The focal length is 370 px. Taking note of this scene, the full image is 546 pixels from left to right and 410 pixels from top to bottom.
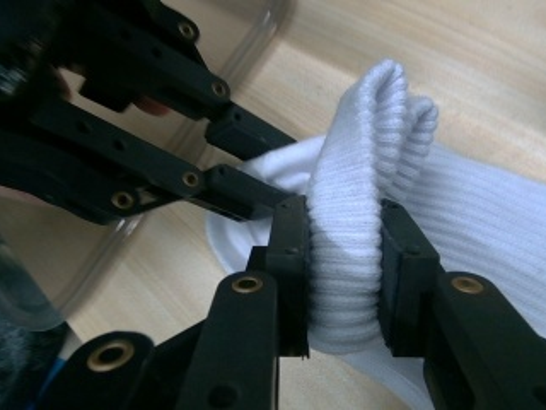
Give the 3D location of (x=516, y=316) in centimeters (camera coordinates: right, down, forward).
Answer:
(4.0, 1.8, 5.7)

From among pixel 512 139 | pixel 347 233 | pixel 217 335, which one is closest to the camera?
pixel 217 335

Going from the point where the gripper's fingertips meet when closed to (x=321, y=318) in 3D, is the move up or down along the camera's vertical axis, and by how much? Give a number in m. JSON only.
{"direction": "down", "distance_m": 0.019}

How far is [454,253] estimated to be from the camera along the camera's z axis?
0.381ft

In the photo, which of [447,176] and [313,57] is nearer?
[447,176]

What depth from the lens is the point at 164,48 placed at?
12.7 centimetres

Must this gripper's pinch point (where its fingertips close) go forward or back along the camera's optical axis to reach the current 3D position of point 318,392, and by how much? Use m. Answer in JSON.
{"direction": "forward", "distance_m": 0.033}

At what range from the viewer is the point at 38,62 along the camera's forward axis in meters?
0.10

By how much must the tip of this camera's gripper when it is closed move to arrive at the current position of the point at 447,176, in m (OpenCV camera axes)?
(0.044, -0.017, 0.017)

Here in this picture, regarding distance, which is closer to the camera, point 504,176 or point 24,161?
point 24,161

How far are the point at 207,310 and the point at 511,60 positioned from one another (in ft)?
0.55

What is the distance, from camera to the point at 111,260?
195 mm

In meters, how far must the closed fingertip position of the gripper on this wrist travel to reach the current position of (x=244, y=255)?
0.06

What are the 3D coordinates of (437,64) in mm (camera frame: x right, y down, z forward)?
(71, -61, 154)

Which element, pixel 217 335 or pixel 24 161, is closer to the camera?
pixel 217 335

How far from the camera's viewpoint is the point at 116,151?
10.8 centimetres

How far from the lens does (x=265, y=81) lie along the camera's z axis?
0.18 m

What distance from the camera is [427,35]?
6.24 inches

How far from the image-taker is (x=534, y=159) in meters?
0.13

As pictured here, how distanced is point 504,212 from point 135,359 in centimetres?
11.4

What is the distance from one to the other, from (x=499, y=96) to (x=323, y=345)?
0.410 ft

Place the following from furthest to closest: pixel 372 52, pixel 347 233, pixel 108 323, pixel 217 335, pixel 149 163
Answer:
pixel 108 323, pixel 372 52, pixel 149 163, pixel 347 233, pixel 217 335

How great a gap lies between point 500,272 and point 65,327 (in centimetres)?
22.3

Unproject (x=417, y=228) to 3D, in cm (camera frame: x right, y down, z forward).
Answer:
(3.2, 0.5, 8.0)

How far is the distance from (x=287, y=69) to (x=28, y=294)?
0.581 ft

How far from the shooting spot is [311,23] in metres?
0.18
